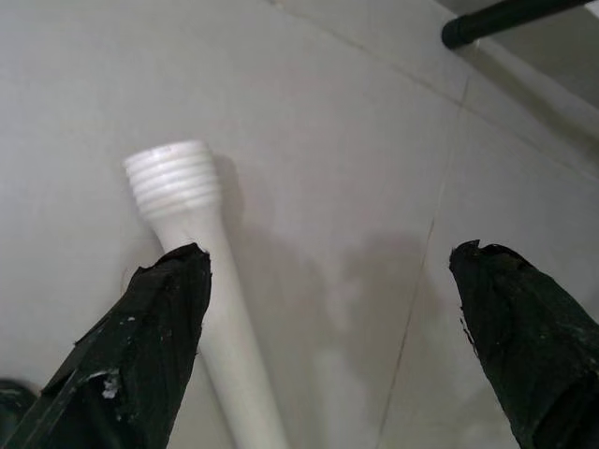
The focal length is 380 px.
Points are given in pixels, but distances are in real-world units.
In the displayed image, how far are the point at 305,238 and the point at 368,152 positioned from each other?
4.17 inches

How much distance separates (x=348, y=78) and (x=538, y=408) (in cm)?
33.7

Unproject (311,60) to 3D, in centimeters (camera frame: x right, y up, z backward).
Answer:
(1.0, 14.4, -34.1)

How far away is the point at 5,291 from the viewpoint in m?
0.249

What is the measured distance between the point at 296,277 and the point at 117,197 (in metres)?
0.155

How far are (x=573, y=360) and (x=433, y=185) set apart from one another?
357 millimetres

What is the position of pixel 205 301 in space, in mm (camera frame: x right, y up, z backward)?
(-25, -21, -99)

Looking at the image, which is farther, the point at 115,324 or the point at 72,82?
the point at 72,82

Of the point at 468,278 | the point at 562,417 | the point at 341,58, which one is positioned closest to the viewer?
the point at 562,417

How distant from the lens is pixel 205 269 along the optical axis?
9.8 centimetres

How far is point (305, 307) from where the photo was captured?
33.1 cm

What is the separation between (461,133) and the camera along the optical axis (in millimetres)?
423

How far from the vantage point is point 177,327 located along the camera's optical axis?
0.264 ft

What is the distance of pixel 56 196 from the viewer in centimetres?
26.2

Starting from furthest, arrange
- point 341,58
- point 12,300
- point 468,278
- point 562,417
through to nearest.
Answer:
point 341,58 > point 12,300 > point 468,278 > point 562,417

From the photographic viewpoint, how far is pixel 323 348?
13.33 inches

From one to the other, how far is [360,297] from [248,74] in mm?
223

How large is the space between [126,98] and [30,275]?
0.141 meters

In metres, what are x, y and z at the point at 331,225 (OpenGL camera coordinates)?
(0.029, -0.005, -0.343)

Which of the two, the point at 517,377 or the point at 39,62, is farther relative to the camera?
the point at 39,62

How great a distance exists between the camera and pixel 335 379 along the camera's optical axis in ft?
1.129

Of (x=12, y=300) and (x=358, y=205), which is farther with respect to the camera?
(x=358, y=205)

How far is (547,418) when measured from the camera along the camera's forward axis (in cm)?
6.6
